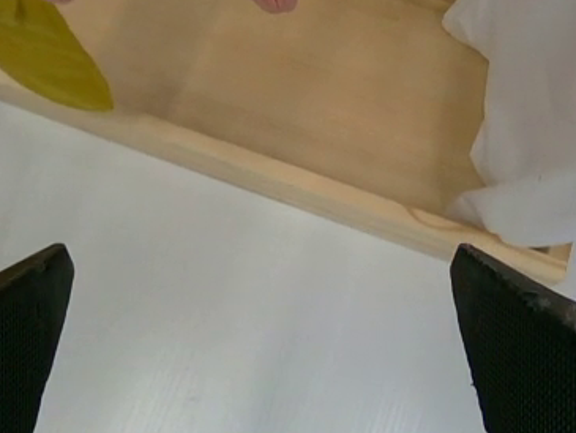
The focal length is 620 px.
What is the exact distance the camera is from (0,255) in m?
0.49

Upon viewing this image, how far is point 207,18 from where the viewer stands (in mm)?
547

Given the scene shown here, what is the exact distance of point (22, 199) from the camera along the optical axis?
502 millimetres

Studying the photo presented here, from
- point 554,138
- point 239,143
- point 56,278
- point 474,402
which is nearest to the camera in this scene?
point 56,278

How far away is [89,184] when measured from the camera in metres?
0.51

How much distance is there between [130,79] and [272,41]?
0.426 ft

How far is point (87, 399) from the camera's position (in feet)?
1.53

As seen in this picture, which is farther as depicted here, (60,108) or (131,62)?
(131,62)

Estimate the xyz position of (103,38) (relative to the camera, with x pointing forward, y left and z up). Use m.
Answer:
(0.538, 0.165, 0.159)

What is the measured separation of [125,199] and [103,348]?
118 millimetres

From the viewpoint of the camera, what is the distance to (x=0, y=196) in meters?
0.50

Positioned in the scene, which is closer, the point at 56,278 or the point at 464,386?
the point at 56,278

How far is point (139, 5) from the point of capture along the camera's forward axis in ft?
1.80

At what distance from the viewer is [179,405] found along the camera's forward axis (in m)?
0.47

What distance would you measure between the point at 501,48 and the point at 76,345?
15.73 inches

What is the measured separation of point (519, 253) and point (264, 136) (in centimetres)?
22.1

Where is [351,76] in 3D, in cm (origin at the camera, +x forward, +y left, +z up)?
(53.9, -5.5, 12.3)

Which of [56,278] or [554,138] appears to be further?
[554,138]

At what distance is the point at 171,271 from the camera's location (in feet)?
1.62

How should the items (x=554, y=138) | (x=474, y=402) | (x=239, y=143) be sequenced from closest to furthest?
1. (x=554, y=138)
2. (x=474, y=402)
3. (x=239, y=143)

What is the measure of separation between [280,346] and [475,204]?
18.1cm

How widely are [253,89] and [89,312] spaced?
0.747 feet

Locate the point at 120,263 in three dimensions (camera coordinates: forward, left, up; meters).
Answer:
(0.492, 0.133, -0.037)
